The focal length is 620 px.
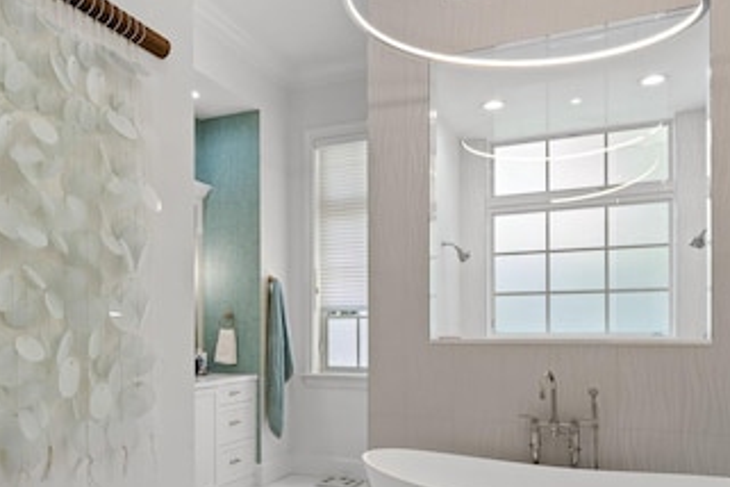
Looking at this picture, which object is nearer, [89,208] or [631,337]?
[89,208]

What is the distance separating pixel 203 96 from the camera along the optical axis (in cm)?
454

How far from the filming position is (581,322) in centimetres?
349

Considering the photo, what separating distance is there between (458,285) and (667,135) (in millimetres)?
1280

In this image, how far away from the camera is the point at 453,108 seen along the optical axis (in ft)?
12.5

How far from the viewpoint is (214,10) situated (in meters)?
4.19

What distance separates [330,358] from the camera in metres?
4.92

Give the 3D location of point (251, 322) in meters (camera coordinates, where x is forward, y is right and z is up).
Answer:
(4.65, -0.88, -0.61)

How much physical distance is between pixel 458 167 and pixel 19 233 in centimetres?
303

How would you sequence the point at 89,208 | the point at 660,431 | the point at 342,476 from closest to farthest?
the point at 89,208
the point at 660,431
the point at 342,476

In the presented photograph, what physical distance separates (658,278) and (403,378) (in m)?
1.41

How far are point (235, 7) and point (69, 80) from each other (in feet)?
10.4

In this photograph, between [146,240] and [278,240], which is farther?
[278,240]

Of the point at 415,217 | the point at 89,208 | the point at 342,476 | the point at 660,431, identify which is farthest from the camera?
the point at 342,476

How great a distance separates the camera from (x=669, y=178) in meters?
3.39

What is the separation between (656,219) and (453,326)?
3.83 ft

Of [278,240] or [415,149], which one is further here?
[278,240]

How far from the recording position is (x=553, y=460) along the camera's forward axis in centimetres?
311

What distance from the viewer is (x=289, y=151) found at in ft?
17.0

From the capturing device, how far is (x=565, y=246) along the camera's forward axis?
12.1ft

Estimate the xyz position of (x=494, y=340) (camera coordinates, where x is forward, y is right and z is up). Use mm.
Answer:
(3446, 694, -547)

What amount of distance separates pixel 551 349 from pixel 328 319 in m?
2.10

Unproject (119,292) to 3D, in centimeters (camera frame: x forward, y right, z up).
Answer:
(136, -56, -11)
